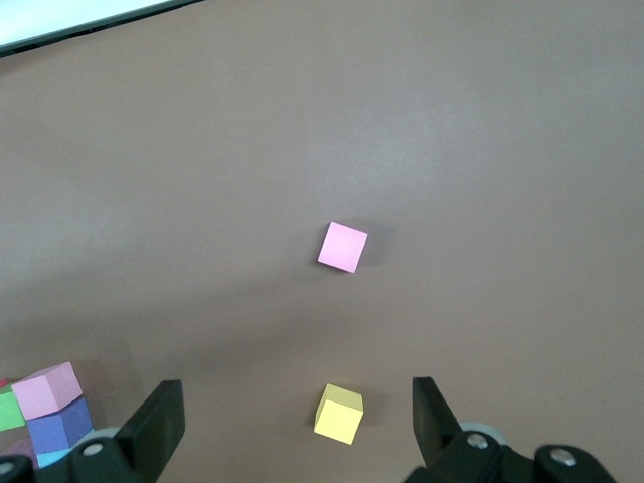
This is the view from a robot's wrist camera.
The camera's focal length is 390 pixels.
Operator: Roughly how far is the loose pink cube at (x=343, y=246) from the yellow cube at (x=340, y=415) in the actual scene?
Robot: around 26.9 centimeters
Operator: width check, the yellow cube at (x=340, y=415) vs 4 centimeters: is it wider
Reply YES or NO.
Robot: YES
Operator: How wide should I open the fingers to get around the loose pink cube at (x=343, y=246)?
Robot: around 6.3 centimeters
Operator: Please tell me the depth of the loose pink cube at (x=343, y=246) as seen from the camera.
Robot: around 59.2 centimeters
